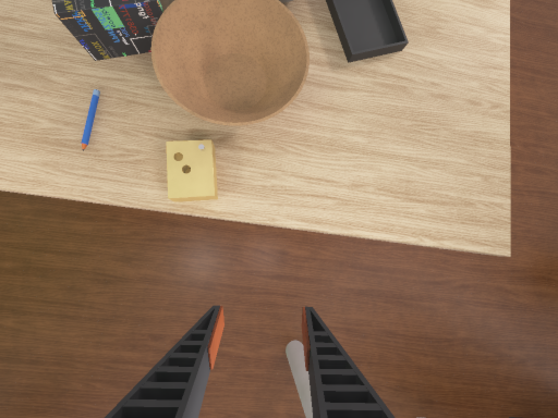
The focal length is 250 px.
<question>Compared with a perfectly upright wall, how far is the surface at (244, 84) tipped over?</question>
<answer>90°</answer>
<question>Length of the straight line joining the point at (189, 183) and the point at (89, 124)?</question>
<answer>19cm</answer>
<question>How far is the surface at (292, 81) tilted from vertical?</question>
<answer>38°</answer>
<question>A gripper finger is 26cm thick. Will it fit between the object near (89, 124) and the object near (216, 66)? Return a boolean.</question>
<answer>false</answer>
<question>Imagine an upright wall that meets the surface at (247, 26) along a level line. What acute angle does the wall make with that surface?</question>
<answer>40°</answer>
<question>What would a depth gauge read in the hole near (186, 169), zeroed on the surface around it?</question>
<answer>2cm</answer>
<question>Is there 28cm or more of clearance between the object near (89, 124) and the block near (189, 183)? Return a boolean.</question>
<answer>false</answer>
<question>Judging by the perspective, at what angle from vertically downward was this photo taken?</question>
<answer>10°</answer>
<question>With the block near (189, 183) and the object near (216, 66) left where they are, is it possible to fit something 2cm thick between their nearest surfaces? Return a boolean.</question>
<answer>true</answer>
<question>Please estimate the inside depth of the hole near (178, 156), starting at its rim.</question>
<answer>1cm</answer>
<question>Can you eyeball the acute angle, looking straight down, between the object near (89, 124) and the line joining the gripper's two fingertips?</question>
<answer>84°</answer>
